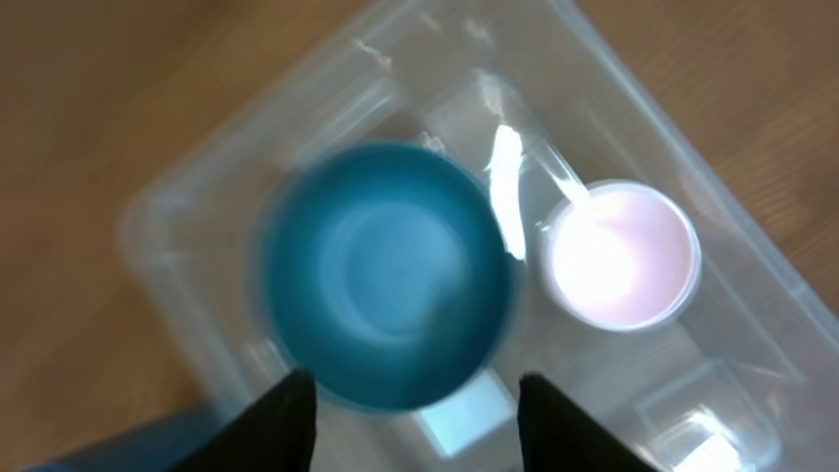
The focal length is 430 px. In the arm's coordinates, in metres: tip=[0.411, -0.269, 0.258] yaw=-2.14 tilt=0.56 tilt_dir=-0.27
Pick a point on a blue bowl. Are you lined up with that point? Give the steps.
Blue bowl: at (386, 273)
Where the gripper would land: (474, 307)
Error right in the image ≈ -0.069 m
Error up in the image ≈ 0.023 m
Image right, in the arm's axes = (cos(yaw), sin(yaw)) = (cos(-2.14), sin(-2.14)) = (-0.539, -0.842)
Image up, in the arm's axes = (-sin(yaw), cos(yaw)) = (0.842, -0.539)
Move = error right · image right + error up · image up = -0.069 · (-0.539, -0.842) + 0.023 · (0.842, -0.539) = (0.057, 0.046) m
Goal = tip + move = (0.411, -0.269) + (0.057, 0.046) = (0.468, -0.223) m
Length of the move = √(0.057² + 0.046²) = 0.073 m
Lined up (within 0.02 m)? 0.073 ≥ 0.02, so no
